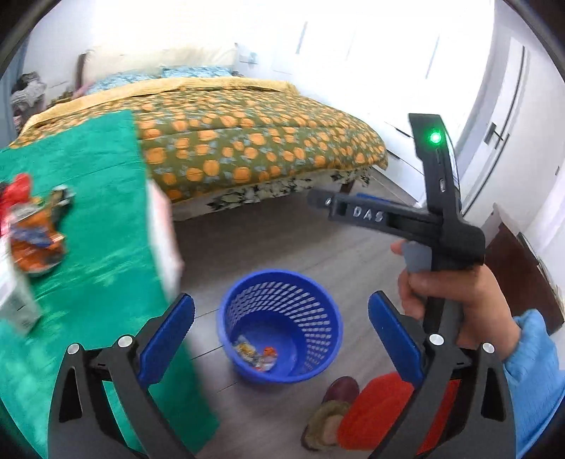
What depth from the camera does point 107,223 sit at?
196 mm

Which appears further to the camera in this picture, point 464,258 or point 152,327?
point 464,258

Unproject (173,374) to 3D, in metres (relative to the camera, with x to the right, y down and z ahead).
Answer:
(-0.081, 0.104, 0.124)

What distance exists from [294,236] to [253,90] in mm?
957

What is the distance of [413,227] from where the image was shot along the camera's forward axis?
125mm

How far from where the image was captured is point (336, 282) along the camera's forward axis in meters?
0.826

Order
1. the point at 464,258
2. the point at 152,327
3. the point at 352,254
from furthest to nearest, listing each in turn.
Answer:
the point at 352,254
the point at 464,258
the point at 152,327

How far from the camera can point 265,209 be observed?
104.3 cm

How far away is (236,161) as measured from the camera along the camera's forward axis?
54.6cm

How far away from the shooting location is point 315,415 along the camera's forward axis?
1.360 ft

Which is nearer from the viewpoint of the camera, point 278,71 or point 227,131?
point 227,131

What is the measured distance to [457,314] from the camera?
0.123m

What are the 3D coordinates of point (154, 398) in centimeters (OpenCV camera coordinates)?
(-9.1, 11.6, 10.3)

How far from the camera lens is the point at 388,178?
162.1 cm

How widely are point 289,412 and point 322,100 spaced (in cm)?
236.3

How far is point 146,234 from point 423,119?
27.2 centimetres

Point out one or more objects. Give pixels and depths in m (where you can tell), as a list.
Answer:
- small carton (13, 300)
- orange-patterned cover (247, 141): 0.570 m
- green-covered table (99, 226): 0.191 m
- blue mesh waste basket (282, 324)

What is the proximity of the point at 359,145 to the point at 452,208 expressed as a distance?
878 mm
